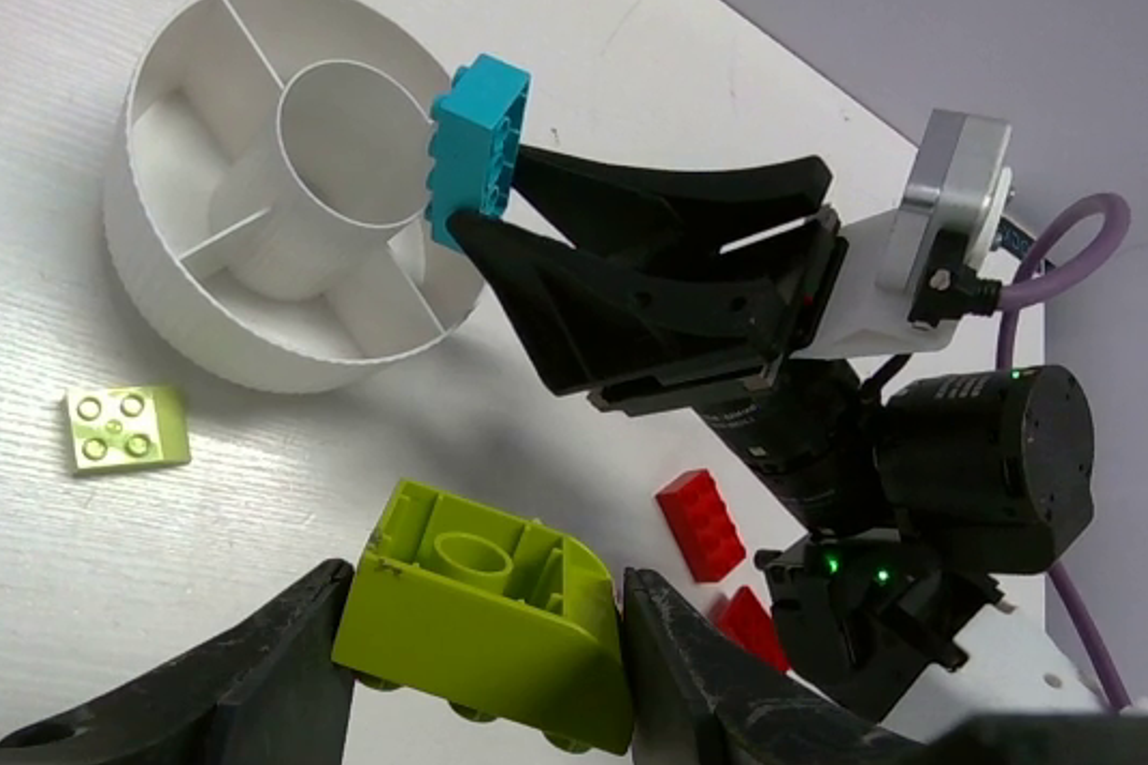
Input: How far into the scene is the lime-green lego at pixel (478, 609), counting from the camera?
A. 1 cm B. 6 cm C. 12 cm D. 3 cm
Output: C
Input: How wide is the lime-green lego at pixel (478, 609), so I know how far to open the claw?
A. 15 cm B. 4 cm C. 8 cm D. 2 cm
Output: B
